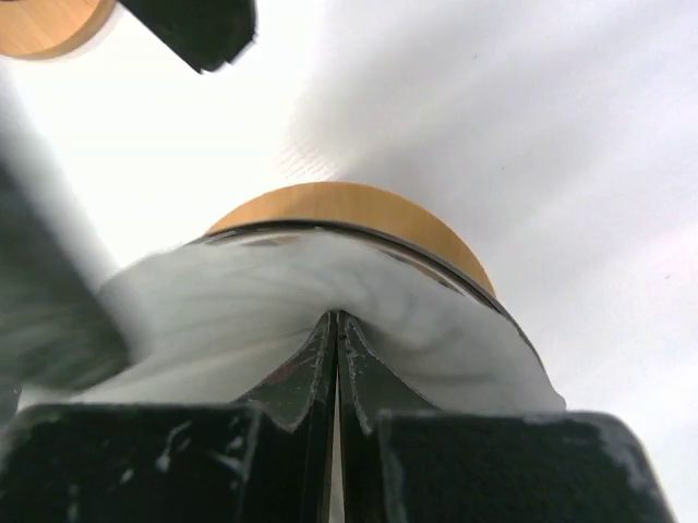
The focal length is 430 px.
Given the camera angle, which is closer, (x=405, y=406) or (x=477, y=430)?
(x=477, y=430)

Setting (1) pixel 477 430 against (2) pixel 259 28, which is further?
(2) pixel 259 28

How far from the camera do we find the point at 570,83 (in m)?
0.223

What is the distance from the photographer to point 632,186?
23.2 centimetres

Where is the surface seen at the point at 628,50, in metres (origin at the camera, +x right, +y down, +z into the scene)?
(0.145, -0.111, 0.218)

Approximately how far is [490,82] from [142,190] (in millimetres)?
205

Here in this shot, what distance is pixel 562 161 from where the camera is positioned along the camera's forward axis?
23.1 cm

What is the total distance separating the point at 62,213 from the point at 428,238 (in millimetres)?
232

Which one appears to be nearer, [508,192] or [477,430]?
[477,430]

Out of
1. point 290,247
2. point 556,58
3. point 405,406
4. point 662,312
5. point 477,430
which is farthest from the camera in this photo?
point 662,312

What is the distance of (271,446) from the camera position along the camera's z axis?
3.4cm

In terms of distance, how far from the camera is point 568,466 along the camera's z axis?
3.1cm

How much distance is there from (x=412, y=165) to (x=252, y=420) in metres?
0.219

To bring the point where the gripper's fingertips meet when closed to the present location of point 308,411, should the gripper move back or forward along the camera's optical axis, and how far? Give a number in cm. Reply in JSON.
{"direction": "back", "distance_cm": 7.9}

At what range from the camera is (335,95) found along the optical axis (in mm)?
232

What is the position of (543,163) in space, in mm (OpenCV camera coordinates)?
(107, -55, 232)

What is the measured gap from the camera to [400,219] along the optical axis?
5.53 inches

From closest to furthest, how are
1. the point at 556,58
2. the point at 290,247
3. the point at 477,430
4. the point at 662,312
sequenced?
the point at 477,430 → the point at 290,247 → the point at 556,58 → the point at 662,312

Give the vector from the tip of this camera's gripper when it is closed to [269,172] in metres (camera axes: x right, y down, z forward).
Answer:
(-0.041, -0.073, 0.094)

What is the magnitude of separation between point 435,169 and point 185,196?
14.4cm

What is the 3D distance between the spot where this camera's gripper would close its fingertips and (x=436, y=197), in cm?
12.0

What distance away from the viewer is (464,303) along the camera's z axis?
14.3 cm

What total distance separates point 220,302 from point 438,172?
5.72 inches

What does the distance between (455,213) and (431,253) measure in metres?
0.110

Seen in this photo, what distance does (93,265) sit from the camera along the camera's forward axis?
262 mm

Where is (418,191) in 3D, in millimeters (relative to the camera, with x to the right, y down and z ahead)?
(39, -41, 240)

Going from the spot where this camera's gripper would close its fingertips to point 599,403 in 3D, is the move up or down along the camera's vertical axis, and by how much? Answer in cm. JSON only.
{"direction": "down", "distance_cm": 6.5}
